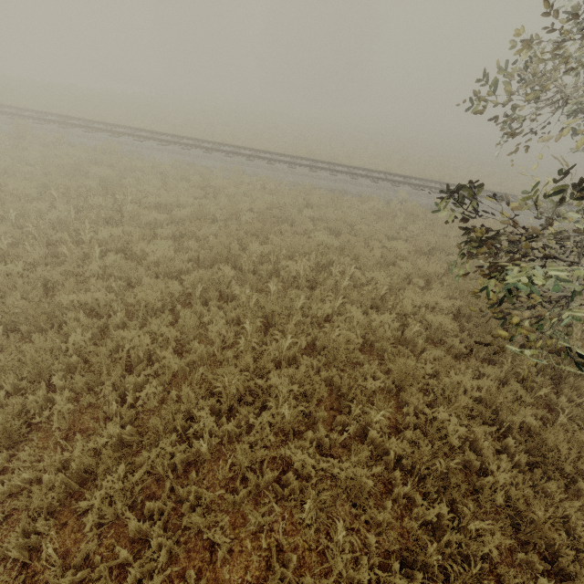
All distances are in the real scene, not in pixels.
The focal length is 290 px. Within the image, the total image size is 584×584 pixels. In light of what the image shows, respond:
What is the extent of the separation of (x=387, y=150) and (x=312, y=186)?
51.5 feet

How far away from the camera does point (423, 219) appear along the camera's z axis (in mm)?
12633

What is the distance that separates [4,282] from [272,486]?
20.4 ft

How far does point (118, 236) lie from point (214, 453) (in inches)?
241

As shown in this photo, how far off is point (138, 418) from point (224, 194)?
30.9 feet

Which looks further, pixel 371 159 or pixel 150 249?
pixel 371 159

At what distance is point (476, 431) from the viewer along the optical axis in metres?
4.53

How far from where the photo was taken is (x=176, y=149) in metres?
14.5

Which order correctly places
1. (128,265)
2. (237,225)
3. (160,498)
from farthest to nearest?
(237,225)
(128,265)
(160,498)

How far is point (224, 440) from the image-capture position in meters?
3.96

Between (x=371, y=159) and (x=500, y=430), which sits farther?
(x=371, y=159)

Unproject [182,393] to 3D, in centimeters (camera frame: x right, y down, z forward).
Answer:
(-154, 143, 411)

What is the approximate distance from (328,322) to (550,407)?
4.60m

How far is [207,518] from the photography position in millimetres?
3264

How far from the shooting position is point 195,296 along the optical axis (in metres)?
6.12

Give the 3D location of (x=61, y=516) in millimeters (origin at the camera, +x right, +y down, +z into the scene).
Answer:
(-2625, 2552, 3326)

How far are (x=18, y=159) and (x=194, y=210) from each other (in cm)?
779

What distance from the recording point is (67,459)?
12.0 feet

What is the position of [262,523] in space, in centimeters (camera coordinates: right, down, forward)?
(-35, 273, 345)

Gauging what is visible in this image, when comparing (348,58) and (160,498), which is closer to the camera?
(160,498)

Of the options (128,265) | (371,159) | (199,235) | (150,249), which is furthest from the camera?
(371,159)

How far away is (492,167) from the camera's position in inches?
1013
